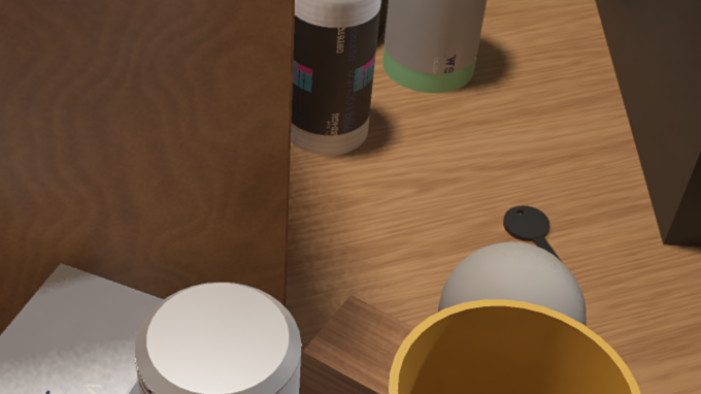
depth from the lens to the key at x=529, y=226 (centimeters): 55.6
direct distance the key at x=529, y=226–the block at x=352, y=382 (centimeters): 18.4
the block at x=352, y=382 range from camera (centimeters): 41.1
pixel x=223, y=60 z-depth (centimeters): 37.9
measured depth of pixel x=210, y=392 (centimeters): 30.5
